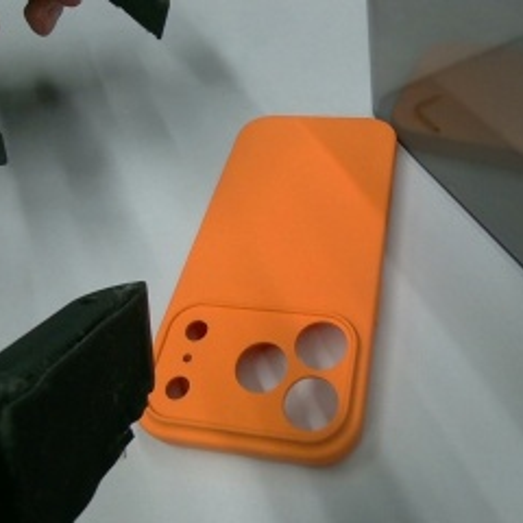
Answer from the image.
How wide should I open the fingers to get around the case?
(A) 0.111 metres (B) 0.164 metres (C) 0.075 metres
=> C
